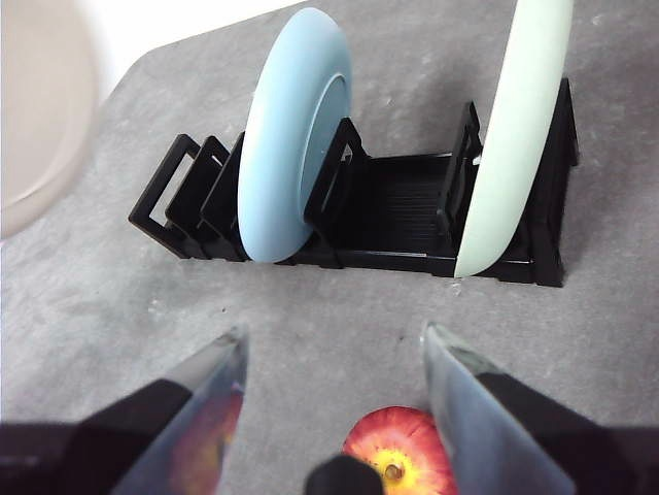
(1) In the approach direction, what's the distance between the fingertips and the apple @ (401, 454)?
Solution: approximately 76 mm
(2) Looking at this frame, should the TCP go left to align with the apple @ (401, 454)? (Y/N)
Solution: N
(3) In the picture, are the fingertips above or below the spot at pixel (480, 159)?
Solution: below
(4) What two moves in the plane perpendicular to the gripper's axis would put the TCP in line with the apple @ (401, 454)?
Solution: right by 34 mm, then down by 121 mm
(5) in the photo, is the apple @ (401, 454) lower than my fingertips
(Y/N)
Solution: Y
